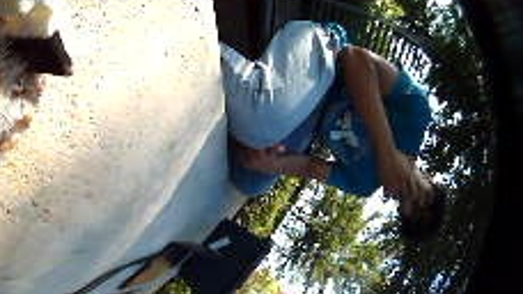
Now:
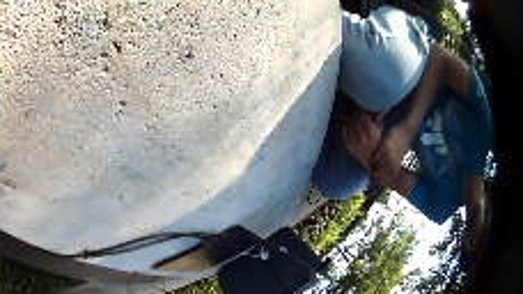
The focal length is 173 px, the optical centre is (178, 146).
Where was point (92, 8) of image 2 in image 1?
[23, 199]
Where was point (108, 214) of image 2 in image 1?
[74, 272]
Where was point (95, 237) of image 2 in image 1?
[70, 286]
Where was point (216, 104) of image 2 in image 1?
[119, 203]
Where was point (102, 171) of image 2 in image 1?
[62, 256]
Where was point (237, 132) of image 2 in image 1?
[141, 205]
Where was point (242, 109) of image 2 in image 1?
[139, 195]
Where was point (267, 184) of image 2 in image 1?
[184, 212]
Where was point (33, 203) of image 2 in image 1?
[26, 282]
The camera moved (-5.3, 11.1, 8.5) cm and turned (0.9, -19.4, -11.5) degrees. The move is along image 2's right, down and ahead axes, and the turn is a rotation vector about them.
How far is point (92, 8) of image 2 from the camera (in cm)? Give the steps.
Match in image 1: (23, 199)
Lens distortion: too large to triangulate
Depth by eye ≈ 8.0 cm
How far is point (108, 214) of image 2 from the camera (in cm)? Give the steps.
Match in image 1: (74, 272)
Lens distortion: too large to triangulate
Depth by eye ≈ 20.1 cm
